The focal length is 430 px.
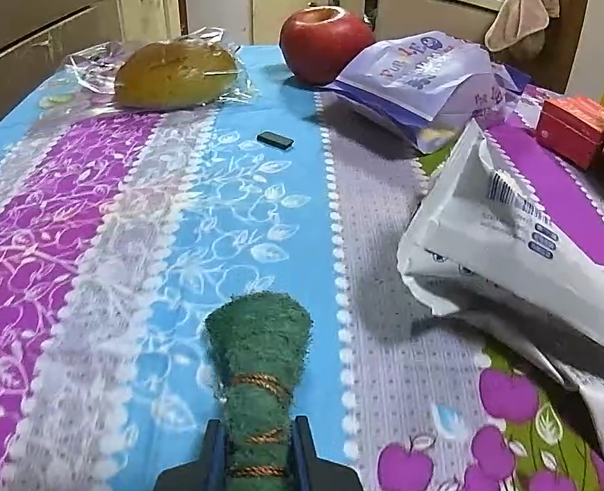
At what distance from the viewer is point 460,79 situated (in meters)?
0.244

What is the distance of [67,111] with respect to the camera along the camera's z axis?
30.7cm

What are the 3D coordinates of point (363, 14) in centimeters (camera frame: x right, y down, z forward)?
(22.1, -79.1, 128.9)

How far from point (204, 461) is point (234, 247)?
0.351 ft

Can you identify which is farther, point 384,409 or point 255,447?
point 384,409

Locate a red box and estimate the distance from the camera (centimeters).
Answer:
(575, 127), 28.0 centimeters

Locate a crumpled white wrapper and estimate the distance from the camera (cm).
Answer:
(534,270), 12.8 cm

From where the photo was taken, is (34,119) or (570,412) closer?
(570,412)

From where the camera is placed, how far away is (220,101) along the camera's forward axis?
30.6 cm

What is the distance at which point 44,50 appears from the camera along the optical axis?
0.591 m

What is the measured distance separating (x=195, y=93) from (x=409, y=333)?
0.753 ft

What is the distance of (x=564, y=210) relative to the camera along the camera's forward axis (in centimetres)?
24.1

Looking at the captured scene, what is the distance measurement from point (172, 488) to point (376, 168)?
203 mm

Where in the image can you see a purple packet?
(422, 82)

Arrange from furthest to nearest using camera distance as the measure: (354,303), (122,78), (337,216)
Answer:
(122,78), (337,216), (354,303)

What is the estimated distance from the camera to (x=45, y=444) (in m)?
0.107

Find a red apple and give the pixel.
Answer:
[322,44]

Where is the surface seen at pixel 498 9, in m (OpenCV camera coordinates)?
(0.660, -0.819, 1.161)

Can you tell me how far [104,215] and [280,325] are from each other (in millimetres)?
117

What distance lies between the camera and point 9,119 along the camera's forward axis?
310 mm

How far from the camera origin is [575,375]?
12.8 cm

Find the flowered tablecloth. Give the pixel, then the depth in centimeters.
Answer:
(33, 304), 15.1 centimeters

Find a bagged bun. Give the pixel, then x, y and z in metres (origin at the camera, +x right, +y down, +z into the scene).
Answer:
(176, 75), at (-0.087, -0.128, 0.286)
